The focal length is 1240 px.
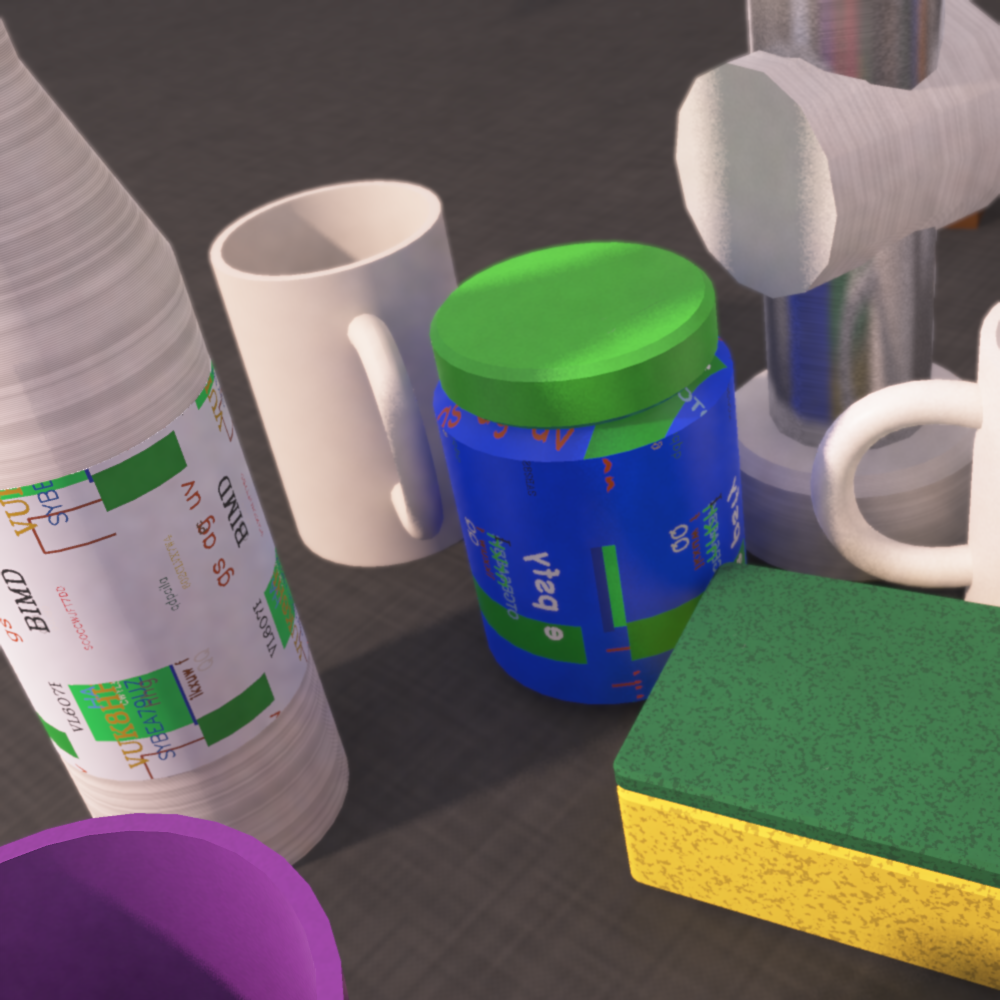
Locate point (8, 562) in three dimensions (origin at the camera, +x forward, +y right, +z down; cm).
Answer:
(22.8, -9.0, 1.2)

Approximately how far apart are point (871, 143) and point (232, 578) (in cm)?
16.3

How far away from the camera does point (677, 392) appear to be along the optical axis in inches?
10.43

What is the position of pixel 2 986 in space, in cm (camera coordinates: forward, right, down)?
(17.0, -6.8, 6.7)

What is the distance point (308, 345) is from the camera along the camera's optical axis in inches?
13.10

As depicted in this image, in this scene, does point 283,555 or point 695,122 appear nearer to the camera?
point 695,122

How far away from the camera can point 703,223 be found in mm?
309

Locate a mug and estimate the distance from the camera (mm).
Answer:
(905, 412), 275 mm

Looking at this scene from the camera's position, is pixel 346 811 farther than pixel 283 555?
No

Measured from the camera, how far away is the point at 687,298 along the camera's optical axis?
271 millimetres

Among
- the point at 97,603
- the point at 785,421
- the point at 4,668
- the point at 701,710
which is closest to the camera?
the point at 97,603

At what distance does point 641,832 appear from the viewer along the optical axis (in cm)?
25.4

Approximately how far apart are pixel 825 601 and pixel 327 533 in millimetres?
159

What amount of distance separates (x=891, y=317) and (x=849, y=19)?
0.239 ft

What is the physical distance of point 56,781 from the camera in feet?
1.058

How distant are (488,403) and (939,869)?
0.126 meters

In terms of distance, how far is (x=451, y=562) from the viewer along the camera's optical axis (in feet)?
1.217

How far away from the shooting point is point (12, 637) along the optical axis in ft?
0.800
